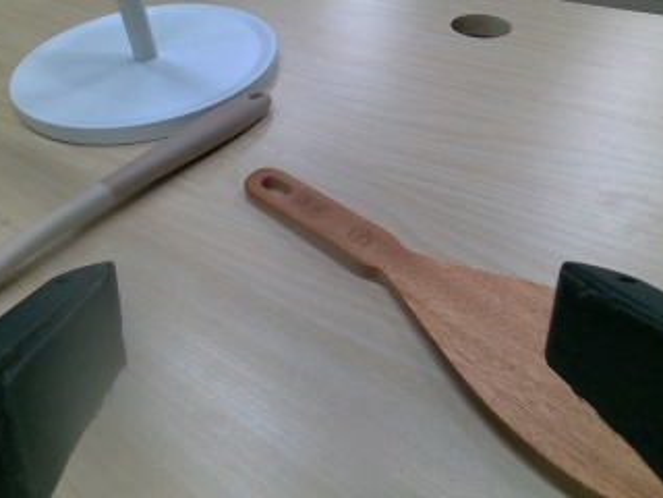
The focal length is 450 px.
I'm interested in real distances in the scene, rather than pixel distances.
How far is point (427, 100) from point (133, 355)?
0.246 meters

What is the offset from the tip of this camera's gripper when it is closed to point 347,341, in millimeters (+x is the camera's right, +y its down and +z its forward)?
(7, 32, 75)

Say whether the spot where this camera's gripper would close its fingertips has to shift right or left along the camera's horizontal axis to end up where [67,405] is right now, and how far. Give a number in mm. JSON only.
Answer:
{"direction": "left", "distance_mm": 40}

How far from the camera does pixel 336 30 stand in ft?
1.289

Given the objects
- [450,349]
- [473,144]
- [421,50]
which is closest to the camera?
[450,349]

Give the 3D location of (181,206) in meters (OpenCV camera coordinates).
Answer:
(-0.083, -0.023, 0.242)

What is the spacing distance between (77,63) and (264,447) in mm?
334

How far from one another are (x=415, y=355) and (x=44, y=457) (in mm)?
144

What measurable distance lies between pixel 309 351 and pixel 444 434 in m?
0.058

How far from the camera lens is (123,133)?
277 millimetres

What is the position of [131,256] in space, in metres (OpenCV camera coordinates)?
(-0.101, 0.004, 0.218)

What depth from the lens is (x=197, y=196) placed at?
0.814 ft

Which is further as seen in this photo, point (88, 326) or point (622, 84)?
point (622, 84)

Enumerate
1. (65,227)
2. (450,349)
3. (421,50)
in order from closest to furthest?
(450,349)
(65,227)
(421,50)

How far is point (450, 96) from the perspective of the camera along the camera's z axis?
0.318 m

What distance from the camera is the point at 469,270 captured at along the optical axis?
0.206 m

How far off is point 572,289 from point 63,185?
268mm

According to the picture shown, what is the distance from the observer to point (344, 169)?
0.265 metres

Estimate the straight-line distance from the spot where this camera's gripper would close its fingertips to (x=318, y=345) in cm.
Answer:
8.0

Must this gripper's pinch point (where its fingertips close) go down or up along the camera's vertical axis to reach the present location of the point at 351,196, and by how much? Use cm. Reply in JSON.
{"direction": "up", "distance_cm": 3.5}

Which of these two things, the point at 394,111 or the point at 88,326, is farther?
the point at 394,111

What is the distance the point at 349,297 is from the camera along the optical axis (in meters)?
0.202

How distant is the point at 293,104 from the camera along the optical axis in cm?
31.3

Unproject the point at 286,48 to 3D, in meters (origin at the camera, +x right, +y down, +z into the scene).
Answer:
(-0.037, -0.166, 0.370)

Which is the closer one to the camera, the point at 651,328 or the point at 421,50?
the point at 651,328

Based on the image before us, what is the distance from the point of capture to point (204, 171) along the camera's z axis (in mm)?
262

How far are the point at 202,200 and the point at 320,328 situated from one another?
0.106 meters
